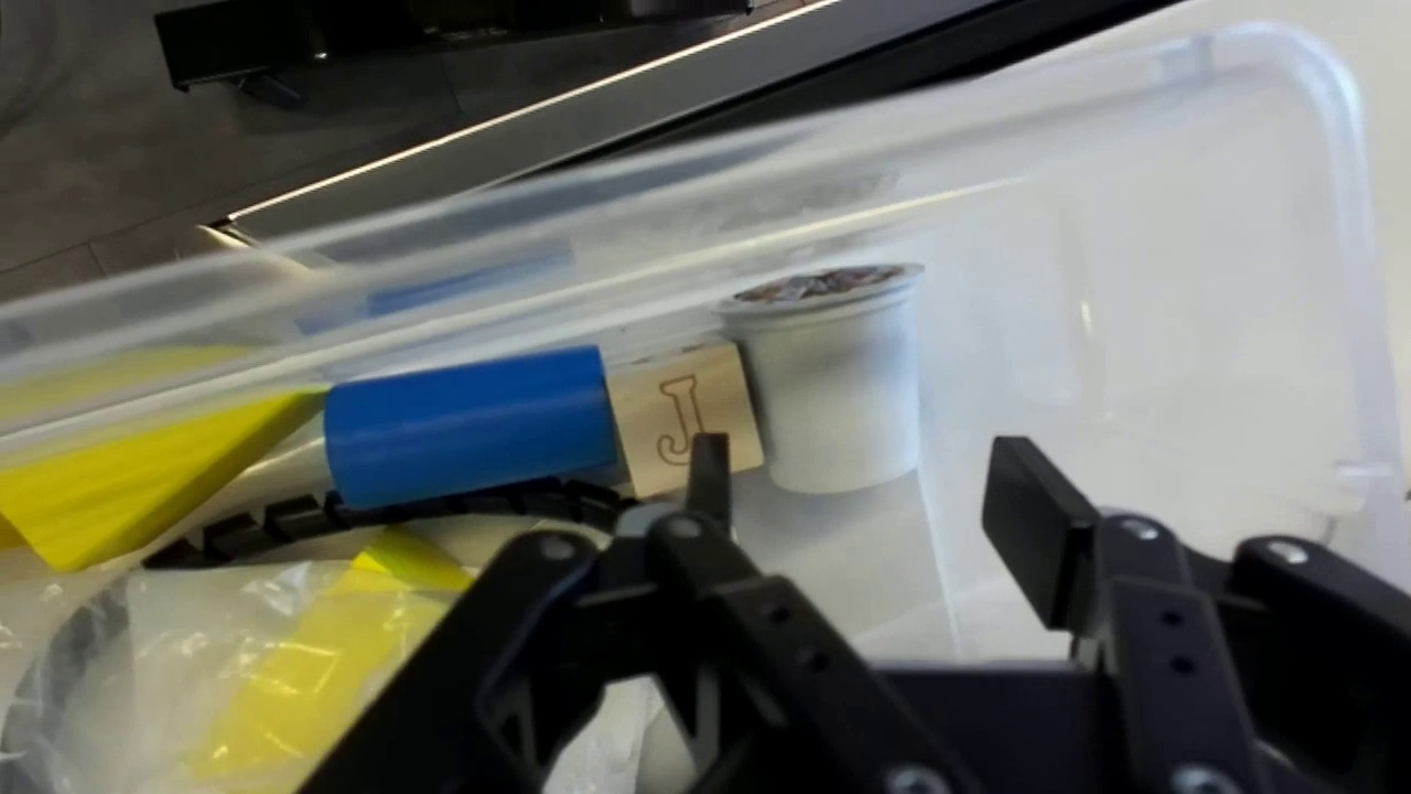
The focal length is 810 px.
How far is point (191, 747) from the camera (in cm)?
20.2
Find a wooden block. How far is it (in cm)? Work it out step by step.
Position in the image: (649, 387)
Endpoints: (618, 434), (750, 401)
Size in the image = sqrt((750 - 618)^2 + (434 - 401)^2) = 136 px
Actual size: about 3.2 cm
Distance = focal length * actual size / size in the image = 810 * 3.2 / 136 = 19.1 cm
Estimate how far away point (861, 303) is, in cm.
19.6
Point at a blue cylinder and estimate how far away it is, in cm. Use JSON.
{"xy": [475, 426], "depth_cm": 18.6}
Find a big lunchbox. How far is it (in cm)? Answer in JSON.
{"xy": [1224, 253], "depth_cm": 24.0}
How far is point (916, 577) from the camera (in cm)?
23.7
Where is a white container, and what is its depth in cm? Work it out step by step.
Position in the image: (837, 387)
Endpoints: (816, 271), (848, 491)
Size in the image = sqrt((848 - 816)^2 + (491 - 271)^2) = 222 px
Actual size: about 5.7 cm
Distance = focal length * actual size / size in the image = 810 * 5.7 / 222 = 20.8 cm
